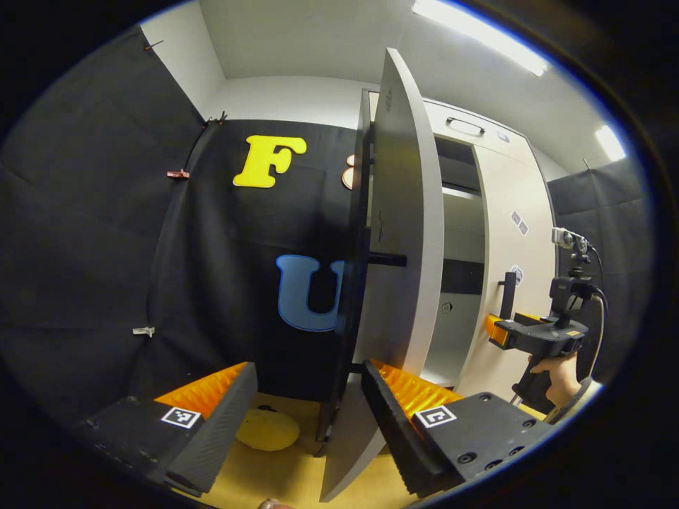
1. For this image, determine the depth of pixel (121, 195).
around 393 mm
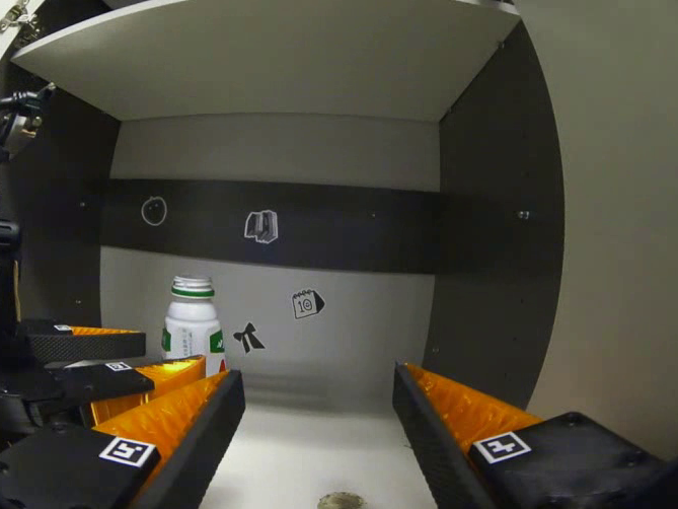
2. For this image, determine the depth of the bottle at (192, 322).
around 247 mm
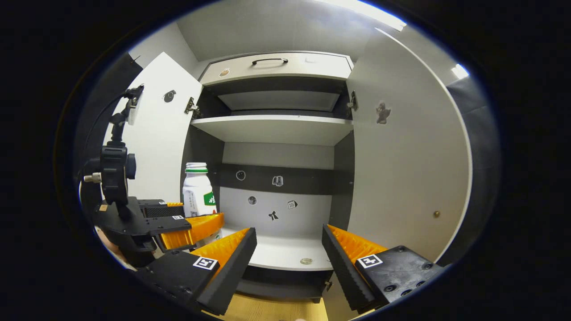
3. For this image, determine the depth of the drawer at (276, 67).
around 339 mm
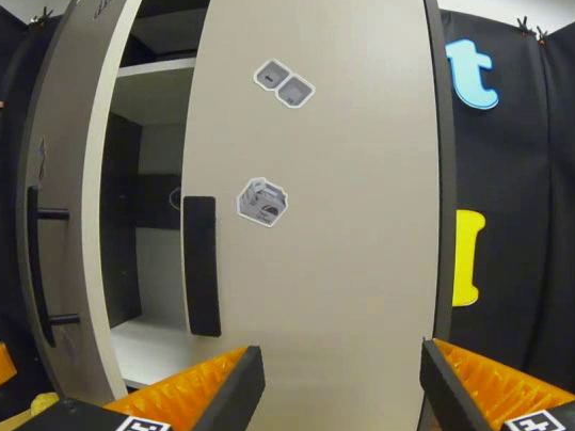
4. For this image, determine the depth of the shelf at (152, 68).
around 373 mm
